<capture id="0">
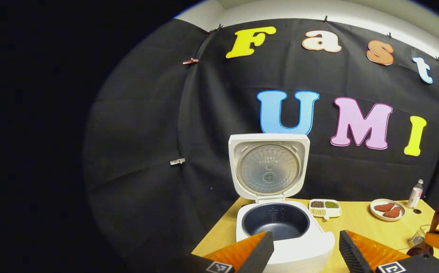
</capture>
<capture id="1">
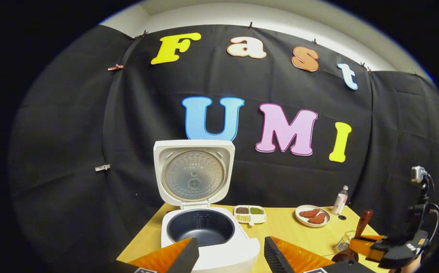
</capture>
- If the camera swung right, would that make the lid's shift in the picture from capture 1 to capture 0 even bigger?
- No
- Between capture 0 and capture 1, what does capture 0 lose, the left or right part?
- Right
